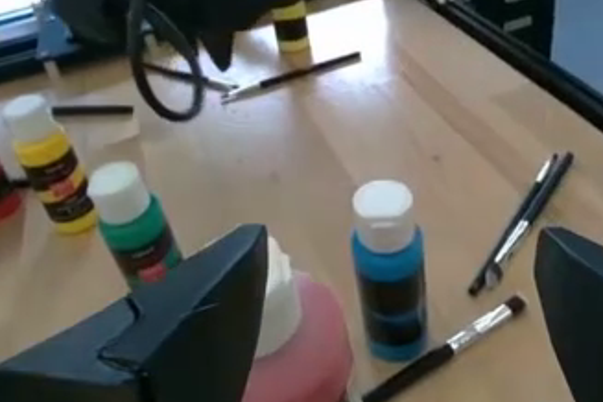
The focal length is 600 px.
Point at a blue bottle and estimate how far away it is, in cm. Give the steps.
Pixel: (388, 270)
Endpoints: (355, 274), (425, 267)
Size in pixels = sqrt((425 - 355)^2 + (274 - 267)^2) = 70 px
Physical size ≈ 3.3 cm
Depth = focal length * physical size / size in pixels = 600 * 3.3 / 70 = 28.3 cm
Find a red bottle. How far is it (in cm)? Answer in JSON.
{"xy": [301, 353], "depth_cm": 15.8}
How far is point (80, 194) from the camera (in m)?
0.417
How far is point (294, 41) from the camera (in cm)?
60.8
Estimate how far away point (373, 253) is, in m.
0.272
